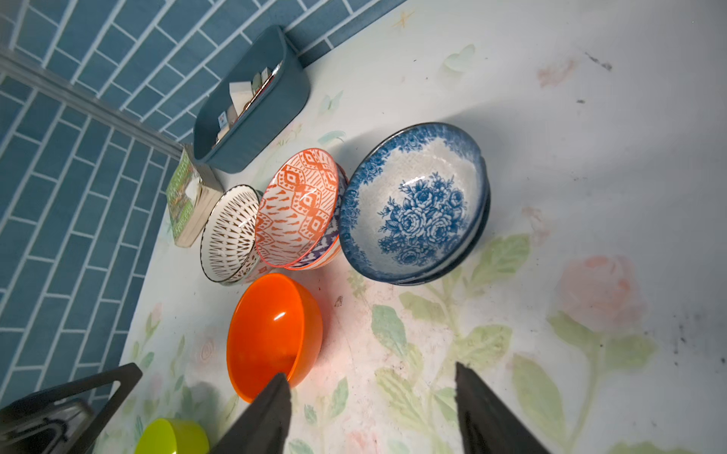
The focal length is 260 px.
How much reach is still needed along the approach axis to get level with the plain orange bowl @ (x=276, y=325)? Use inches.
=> 6.1
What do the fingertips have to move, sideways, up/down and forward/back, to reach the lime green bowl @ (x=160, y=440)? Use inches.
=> left: 10.2; down: 10.5; forward: 4.5
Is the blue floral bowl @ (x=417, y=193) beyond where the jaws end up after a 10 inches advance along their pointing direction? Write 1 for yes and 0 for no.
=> 0
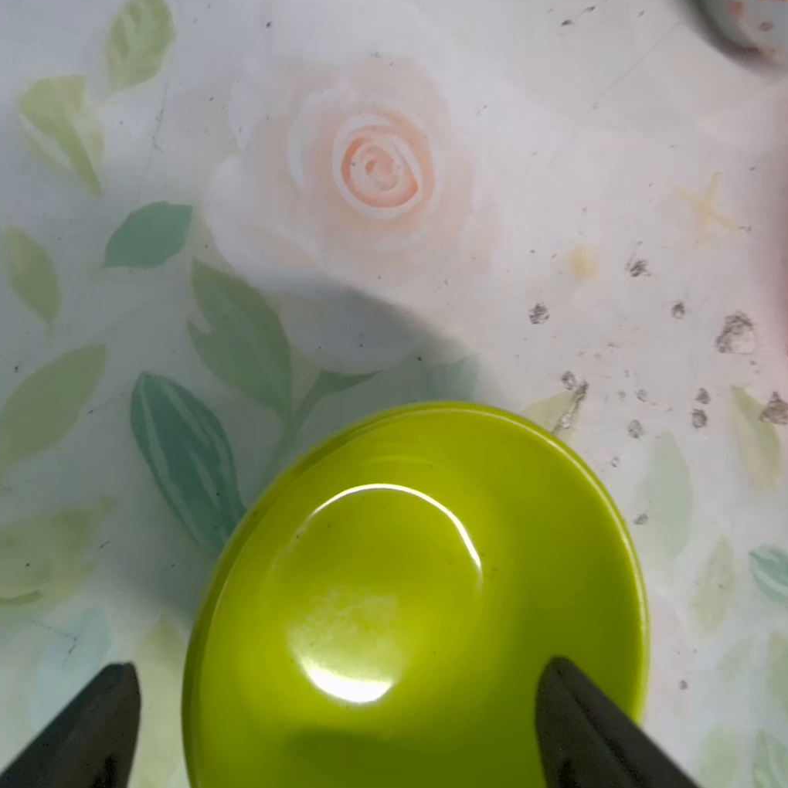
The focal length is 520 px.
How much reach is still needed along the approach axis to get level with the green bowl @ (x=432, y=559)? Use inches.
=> 2.1
